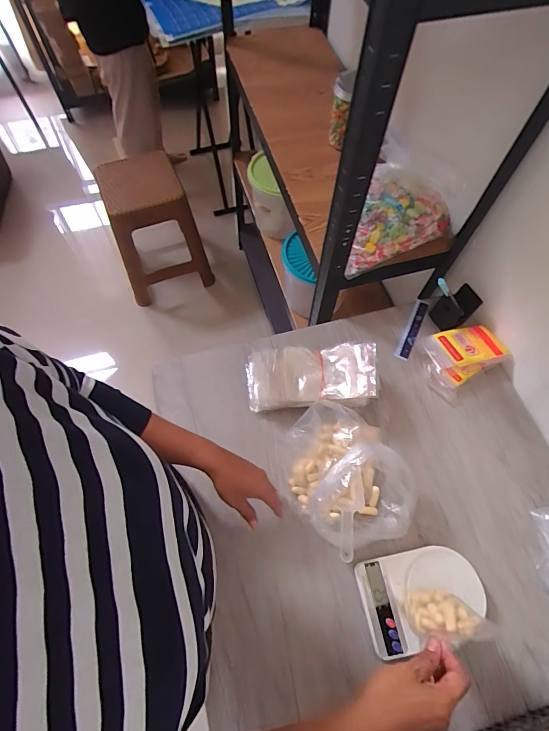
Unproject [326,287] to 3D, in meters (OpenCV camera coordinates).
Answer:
(0.105, -0.159, 0.766)

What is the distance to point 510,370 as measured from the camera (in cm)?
75.3

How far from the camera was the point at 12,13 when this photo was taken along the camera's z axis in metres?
1.512

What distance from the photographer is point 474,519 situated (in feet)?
2.119

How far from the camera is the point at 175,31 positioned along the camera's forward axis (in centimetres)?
102.6

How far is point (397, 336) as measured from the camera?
0.789 m

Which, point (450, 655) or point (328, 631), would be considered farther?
point (328, 631)

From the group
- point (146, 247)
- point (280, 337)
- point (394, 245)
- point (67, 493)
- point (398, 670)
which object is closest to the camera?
point (67, 493)

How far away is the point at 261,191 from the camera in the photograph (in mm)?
1069

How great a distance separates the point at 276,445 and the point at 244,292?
46.09 inches

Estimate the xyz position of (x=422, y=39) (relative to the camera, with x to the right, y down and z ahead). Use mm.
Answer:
(161, -356, 413)

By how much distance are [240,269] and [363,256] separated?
108.7cm

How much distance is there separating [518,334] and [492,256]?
164 millimetres

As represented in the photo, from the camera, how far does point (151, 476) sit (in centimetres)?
31.4

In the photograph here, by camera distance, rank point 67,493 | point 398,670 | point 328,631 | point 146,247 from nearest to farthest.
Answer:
point 67,493 → point 398,670 → point 328,631 → point 146,247

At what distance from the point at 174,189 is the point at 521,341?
113.3 cm

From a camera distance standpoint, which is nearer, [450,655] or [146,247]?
[450,655]

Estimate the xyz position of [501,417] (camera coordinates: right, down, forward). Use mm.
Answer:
(435, 101, 726)

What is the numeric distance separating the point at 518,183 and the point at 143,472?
28.45 inches

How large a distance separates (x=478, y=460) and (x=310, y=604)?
0.388 metres

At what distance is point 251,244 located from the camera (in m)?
1.737

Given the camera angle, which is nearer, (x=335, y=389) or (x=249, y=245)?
(x=335, y=389)

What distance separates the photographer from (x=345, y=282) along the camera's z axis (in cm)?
75.4
